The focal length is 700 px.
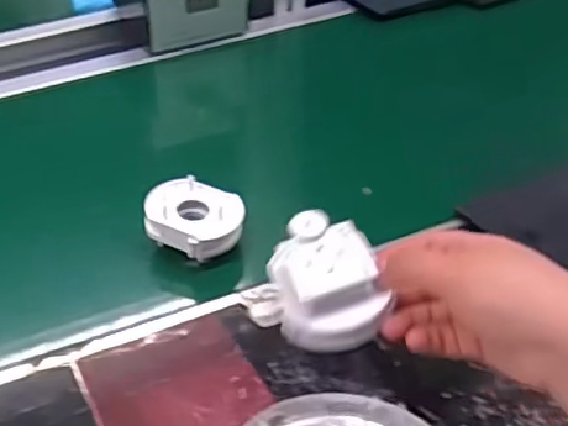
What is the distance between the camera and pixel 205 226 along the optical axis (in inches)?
19.86

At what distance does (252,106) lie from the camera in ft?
3.31

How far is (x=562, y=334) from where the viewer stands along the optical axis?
332 millimetres

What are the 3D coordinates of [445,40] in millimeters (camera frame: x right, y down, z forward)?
(198, -220, 964)

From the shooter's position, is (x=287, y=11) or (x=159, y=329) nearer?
(x=159, y=329)

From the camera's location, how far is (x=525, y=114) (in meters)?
0.96

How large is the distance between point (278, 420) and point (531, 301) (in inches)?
5.89

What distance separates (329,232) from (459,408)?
126 millimetres

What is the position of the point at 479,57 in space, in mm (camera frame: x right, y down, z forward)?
(239, -196, 960)

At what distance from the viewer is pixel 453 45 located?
0.96 meters

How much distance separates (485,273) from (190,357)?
18.5 centimetres

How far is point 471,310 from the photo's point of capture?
0.36 meters

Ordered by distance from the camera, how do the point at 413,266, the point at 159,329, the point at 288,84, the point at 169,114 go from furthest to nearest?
the point at 288,84 → the point at 169,114 → the point at 159,329 → the point at 413,266

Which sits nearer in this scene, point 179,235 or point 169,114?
point 179,235

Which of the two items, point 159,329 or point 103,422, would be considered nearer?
point 103,422

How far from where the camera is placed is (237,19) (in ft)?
2.73

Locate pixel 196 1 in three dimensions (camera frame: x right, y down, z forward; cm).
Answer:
(-10.2, -23.9, 80.0)

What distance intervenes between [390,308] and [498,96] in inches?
25.13

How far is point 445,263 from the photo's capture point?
37.1 centimetres

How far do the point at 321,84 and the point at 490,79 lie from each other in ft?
0.70

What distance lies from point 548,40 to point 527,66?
0.126ft

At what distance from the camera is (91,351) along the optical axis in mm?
442

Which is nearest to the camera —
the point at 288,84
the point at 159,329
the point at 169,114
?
the point at 159,329
